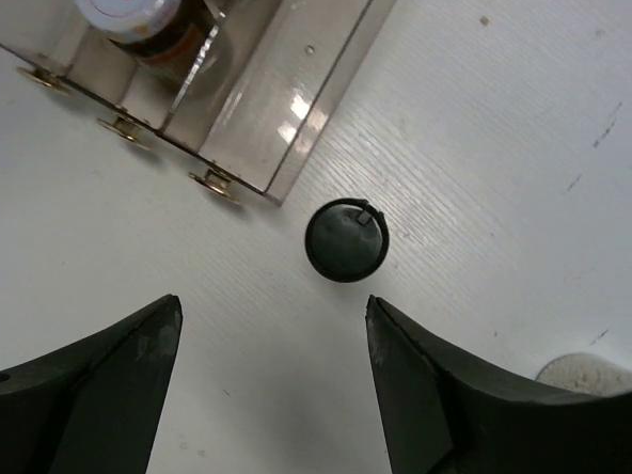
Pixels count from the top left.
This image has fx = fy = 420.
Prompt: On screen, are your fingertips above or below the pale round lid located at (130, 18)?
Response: Below

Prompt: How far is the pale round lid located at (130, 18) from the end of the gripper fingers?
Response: Around 18.5 centimetres

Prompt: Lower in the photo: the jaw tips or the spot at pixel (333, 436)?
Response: The spot at pixel (333, 436)

